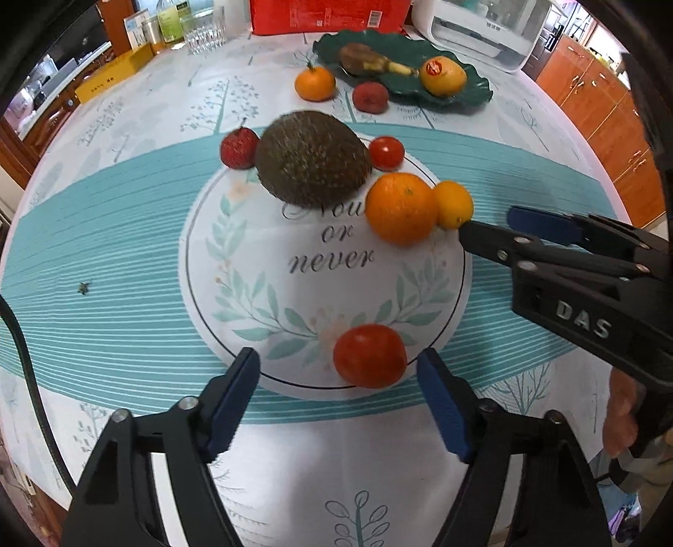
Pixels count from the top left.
> If someone said the red tomato located at (370, 355) is to the right of the red lychee-like fruit located at (238, 148) in this photo, would they be right? Return JSON.
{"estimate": "yes"}
> Seen through the back of a slide of this image, which side holds the green scalloped dish located at (475, 91), right or left? Return JSON.
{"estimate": "left"}
> If the yellow stickered fruit located at (443, 76) were pushed directly away from the centre of the photo, which way would it move in the image, right or left? Return JSON.
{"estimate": "right"}
